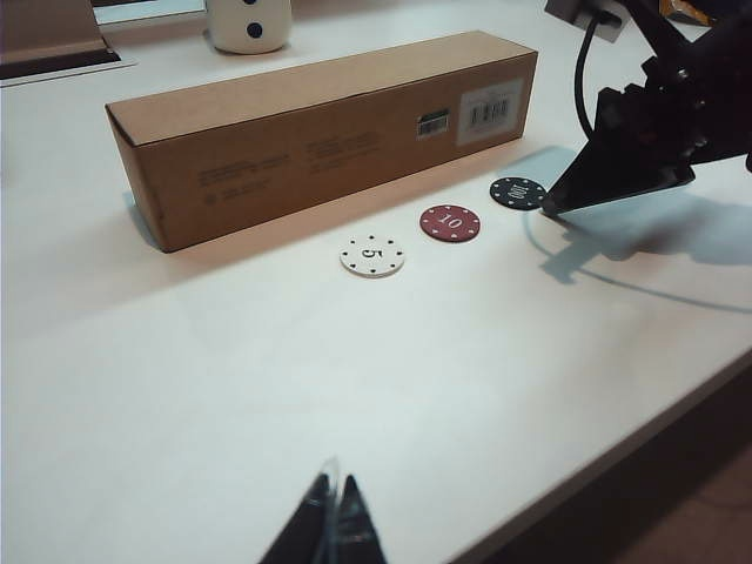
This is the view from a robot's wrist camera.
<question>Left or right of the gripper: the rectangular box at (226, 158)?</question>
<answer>Hmm, left.</answer>
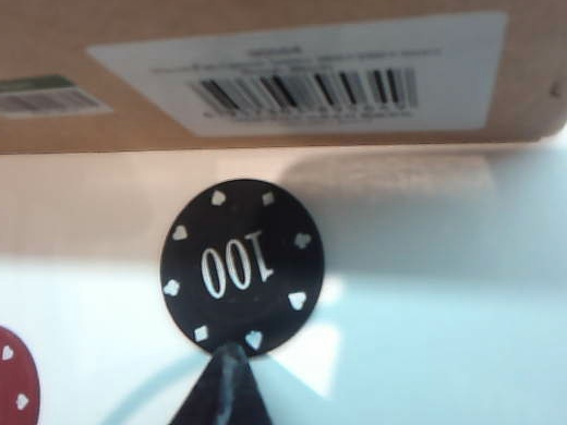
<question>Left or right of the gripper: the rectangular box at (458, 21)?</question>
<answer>Hmm, right.</answer>
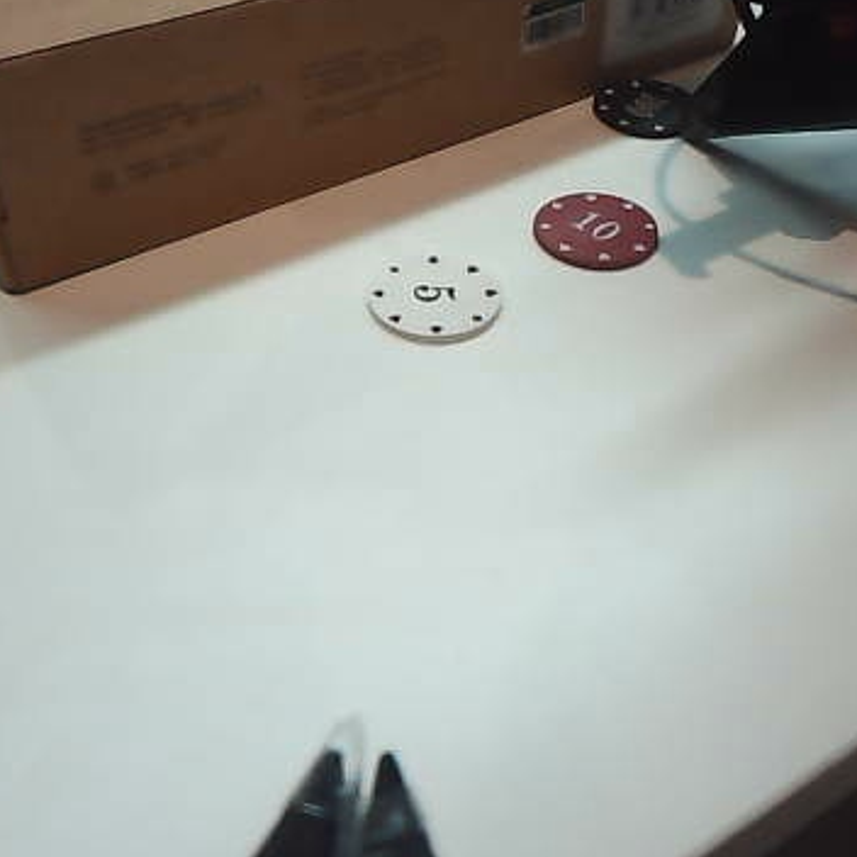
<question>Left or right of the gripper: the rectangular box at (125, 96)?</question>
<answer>Hmm, left.</answer>
